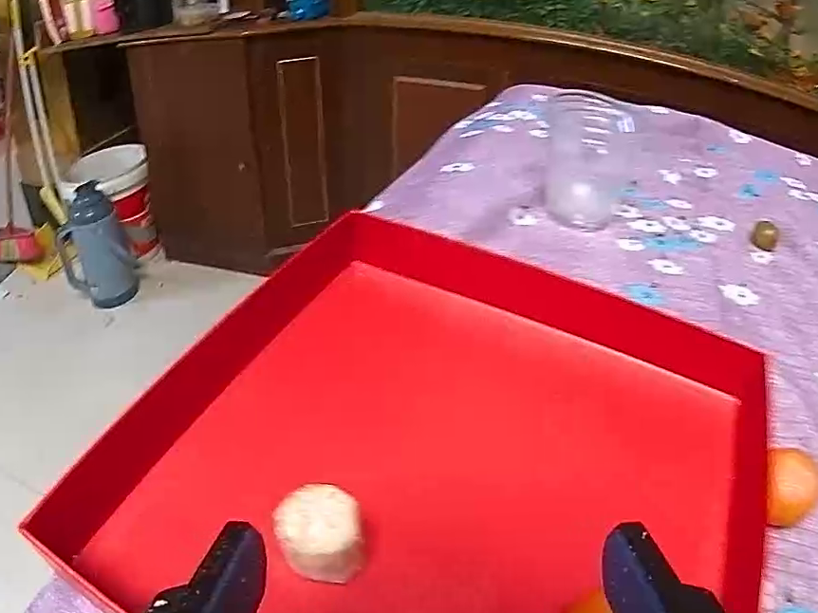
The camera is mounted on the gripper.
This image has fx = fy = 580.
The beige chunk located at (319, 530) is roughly 1.1 inches across.
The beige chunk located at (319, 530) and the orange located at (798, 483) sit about 7.6 inches from each other.
